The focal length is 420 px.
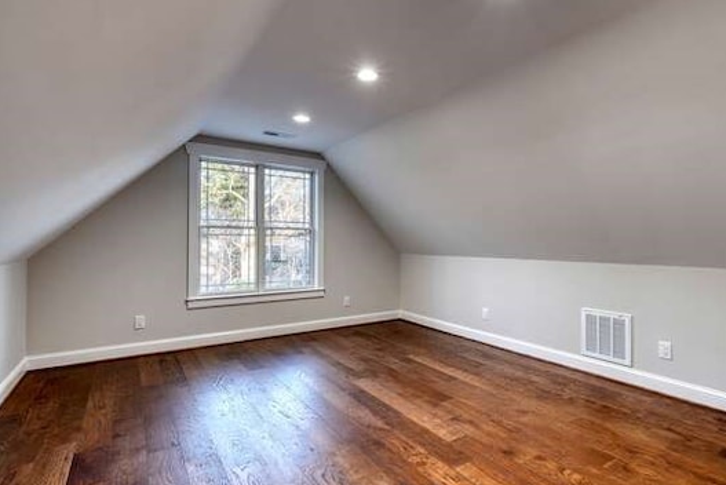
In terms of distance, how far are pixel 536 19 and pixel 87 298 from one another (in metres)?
4.24

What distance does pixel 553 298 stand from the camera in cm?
382

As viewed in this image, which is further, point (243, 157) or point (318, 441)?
point (243, 157)

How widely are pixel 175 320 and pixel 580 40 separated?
423cm

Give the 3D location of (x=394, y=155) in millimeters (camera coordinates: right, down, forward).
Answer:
(320, -851, 4043)

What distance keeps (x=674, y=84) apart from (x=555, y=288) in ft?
7.24

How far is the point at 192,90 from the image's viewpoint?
2328 millimetres

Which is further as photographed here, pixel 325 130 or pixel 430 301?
pixel 430 301

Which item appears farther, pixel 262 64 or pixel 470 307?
pixel 470 307

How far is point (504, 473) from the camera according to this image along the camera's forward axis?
2045 mm

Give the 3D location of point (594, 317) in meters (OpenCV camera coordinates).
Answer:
(2.00, 0.65, 3.47)

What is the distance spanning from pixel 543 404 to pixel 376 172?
9.08 ft

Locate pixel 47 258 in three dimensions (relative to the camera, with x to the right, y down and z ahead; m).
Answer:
(-2.74, 0.14, 3.89)

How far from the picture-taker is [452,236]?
4557 millimetres

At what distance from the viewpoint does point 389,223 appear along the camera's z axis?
5.33 metres

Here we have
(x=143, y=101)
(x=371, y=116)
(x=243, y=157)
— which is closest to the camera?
(x=143, y=101)

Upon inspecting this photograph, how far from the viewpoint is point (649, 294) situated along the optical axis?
3.11 m

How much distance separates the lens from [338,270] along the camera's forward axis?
538 centimetres

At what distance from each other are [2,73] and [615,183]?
9.85 ft

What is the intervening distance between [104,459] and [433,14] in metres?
2.81

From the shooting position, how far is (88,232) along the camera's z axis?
4.05m

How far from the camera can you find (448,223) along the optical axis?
440cm

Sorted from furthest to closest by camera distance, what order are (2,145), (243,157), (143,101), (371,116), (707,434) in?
(243,157) → (371,116) → (707,434) → (143,101) → (2,145)
